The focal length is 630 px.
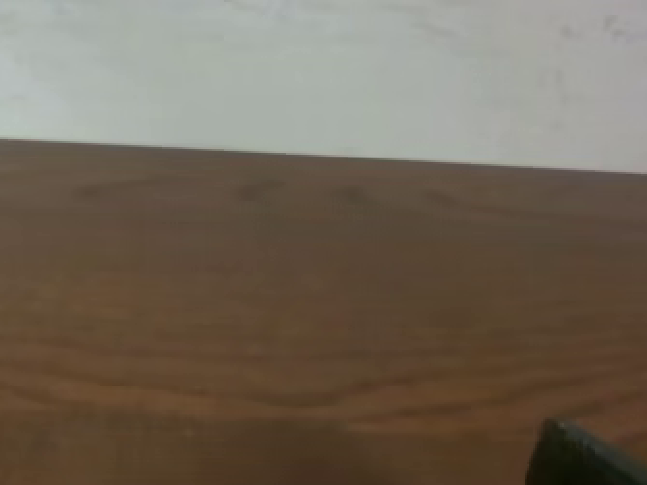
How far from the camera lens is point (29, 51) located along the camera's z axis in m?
0.543

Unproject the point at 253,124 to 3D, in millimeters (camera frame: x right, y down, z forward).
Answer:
(-69, -114, 602)

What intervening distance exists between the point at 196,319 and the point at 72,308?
0.259 ft

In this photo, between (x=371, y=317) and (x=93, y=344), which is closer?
(x=93, y=344)

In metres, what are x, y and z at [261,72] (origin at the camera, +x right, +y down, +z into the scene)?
(-0.058, -0.157, 0.577)

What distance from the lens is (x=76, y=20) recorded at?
1.754 ft

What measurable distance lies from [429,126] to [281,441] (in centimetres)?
39.2

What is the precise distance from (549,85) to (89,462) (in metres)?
0.518

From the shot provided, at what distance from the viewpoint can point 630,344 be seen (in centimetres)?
42.2

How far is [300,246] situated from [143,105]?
9.10 inches

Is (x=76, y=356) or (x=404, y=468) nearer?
(x=404, y=468)

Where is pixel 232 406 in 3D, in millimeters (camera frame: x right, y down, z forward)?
(-48, 86, 327)

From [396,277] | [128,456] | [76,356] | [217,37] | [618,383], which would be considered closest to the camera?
[128,456]

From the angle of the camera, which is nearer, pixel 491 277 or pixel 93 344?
pixel 93 344

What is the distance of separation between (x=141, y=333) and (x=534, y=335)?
242 mm

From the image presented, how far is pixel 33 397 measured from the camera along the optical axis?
0.310m

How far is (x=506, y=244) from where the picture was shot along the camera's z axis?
514 mm

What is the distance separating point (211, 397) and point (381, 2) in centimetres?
38.5

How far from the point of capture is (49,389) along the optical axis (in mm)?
315

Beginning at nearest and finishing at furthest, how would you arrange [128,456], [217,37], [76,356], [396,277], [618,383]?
[128,456] → [76,356] → [618,383] → [396,277] → [217,37]

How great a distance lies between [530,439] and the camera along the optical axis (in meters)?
0.340

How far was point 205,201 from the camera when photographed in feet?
1.690

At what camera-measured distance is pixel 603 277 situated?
1.601 ft
